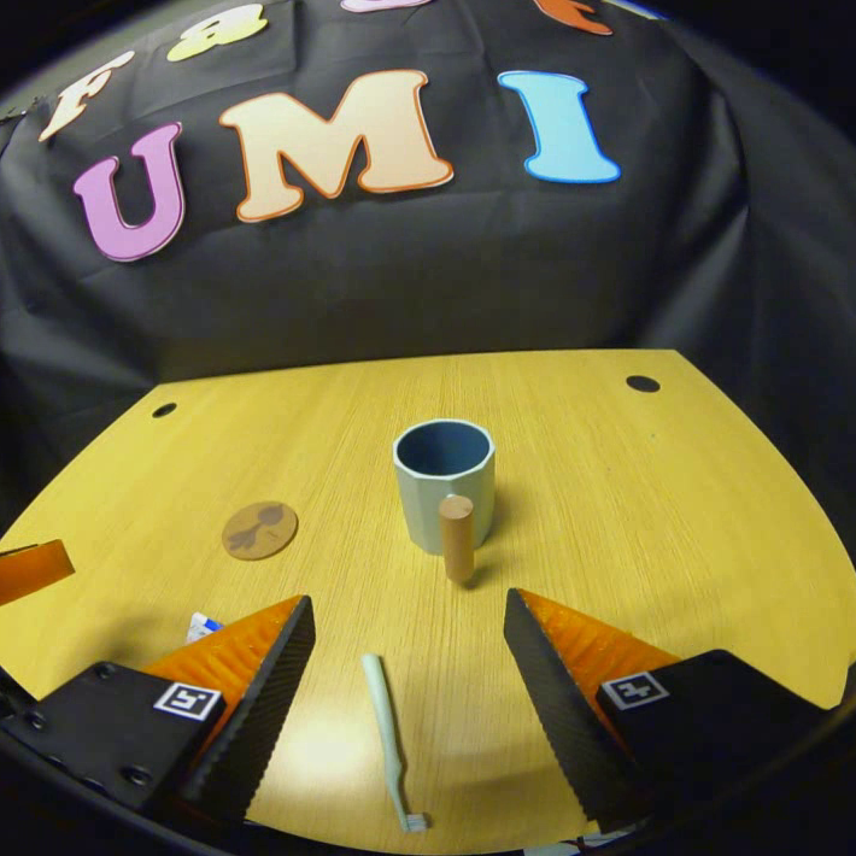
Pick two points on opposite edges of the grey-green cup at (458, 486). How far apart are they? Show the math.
Real size ≈ 7.1 cm
Endpoints: (399, 486), (493, 486)
Size in the image = 493 − 399 = 94 px
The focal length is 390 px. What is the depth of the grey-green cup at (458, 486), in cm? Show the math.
Distance = focal length × real size ÷ size in the image = 390 × 7.1 ÷ 94 = 29.5 cm
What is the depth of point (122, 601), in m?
0.29
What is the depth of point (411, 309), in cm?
66.0
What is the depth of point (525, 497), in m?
0.37
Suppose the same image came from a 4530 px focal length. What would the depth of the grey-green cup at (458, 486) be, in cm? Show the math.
Distance = focal length × real size ÷ size in the image = 4530 × 7.1 ÷ 94 = 342.2 cm
